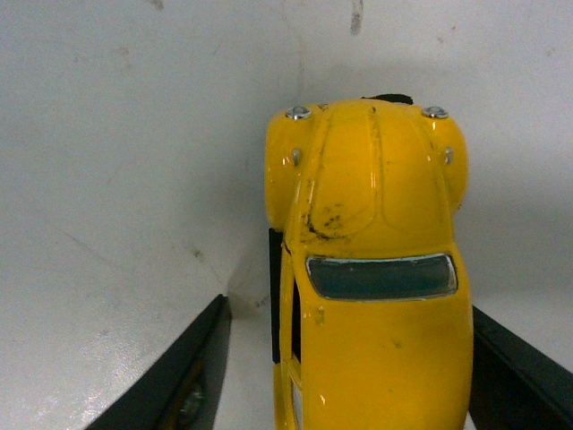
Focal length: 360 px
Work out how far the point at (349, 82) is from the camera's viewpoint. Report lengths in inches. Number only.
4.0
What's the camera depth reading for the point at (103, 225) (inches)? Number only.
3.9
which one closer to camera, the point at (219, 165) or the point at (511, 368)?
point at (511, 368)
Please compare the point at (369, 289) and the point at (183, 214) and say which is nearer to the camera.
point at (369, 289)
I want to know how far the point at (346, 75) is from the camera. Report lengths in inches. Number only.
4.0
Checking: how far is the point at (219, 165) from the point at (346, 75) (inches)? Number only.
1.8
